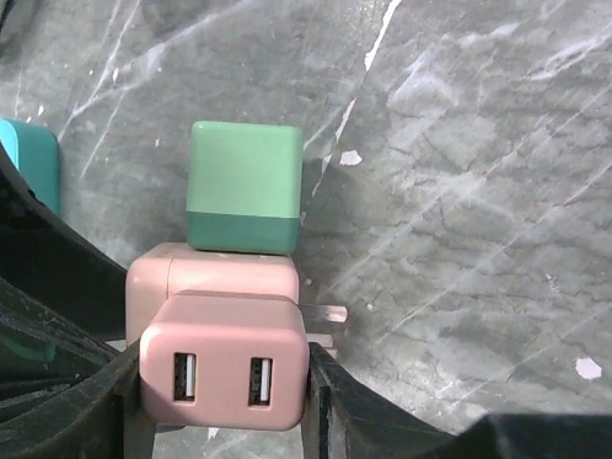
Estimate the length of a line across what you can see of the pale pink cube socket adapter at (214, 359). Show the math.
Physical size ≈ 4.0 cm
Endpoints: (140, 356), (307, 364)
Size in the image = √((307 − 140)² + (364 − 356)²) = 167 px
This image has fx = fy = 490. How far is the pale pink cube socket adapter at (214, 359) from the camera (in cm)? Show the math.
Distance = focal length × physical size ÷ size in the image = 490 × 4.0 ÷ 167 = 11.7 cm
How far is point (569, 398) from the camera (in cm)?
16.1
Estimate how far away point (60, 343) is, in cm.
13.4
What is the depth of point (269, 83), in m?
0.21
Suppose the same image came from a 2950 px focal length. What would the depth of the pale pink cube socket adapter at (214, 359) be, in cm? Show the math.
Distance = focal length × physical size ÷ size in the image = 2950 × 4.0 ÷ 167 = 70.7 cm
